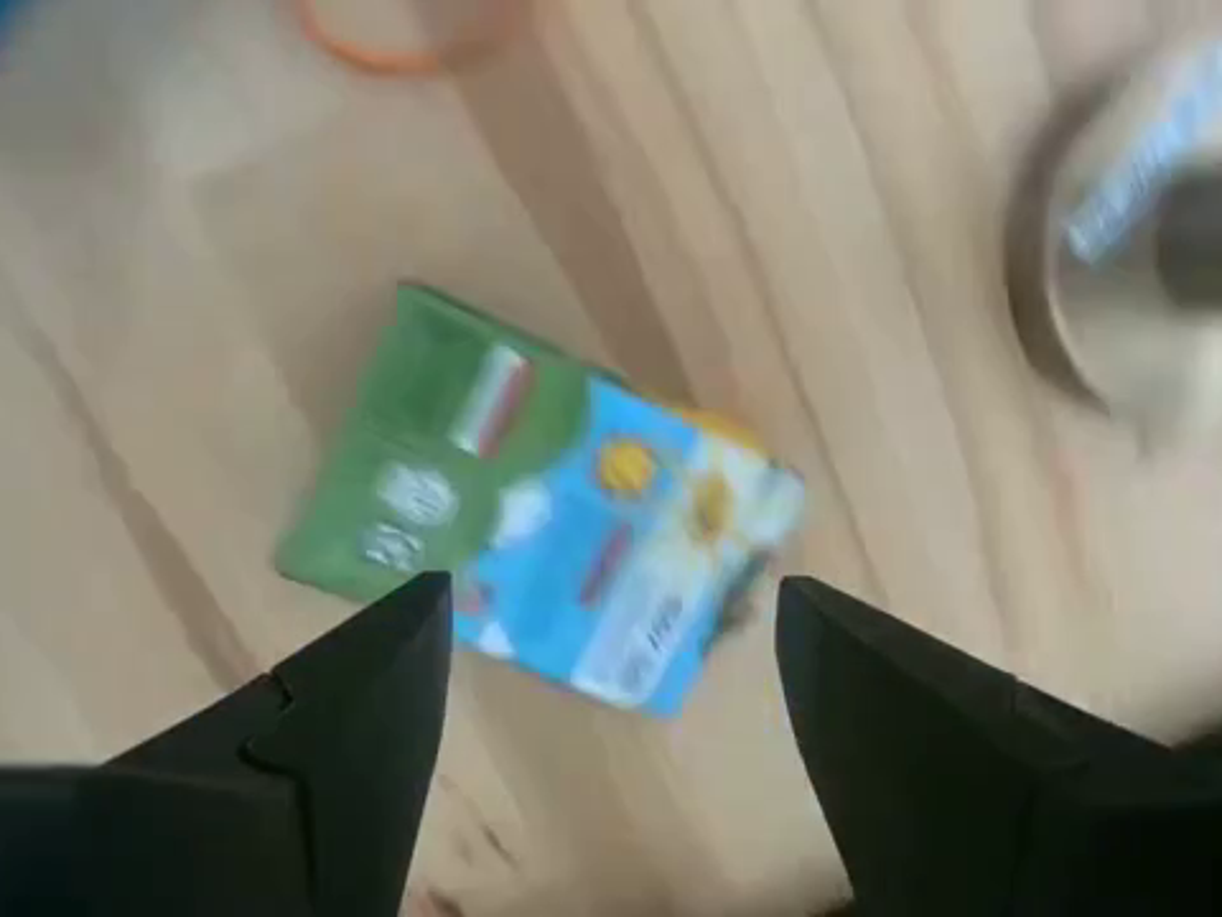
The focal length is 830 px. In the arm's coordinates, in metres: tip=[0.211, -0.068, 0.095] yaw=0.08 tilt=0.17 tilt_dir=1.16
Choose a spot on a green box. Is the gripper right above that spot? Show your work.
Green box: at (540, 531)
Going straight down, the gripper lands at: (572, 470)
Gap right in the picture ≈ -0.007 m
Gap up in the picture ≈ -0.014 m
Picture right, in the arm's axes = (cos(yaw), sin(yaw)) = (cos(0.08), sin(0.08)) = (0.997, 0.080)
Picture up, in the arm's axes = (-sin(yaw), cos(yaw)) = (-0.080, 0.997)
Move = gap right × picture right + gap up × picture up = -0.007 × (0.997, 0.080) + (-0.014) × (-0.080, 0.997) = (-0.006, -0.015) m
Goal = tip + move = (0.211, -0.068) + (-0.006, -0.015) = (0.205, -0.083) m
Distance to move = √((-0.006)² + (-0.015)²) = 0.016 m
Lined up (within 0.02 m)? 0.016 < 0.02, so yes
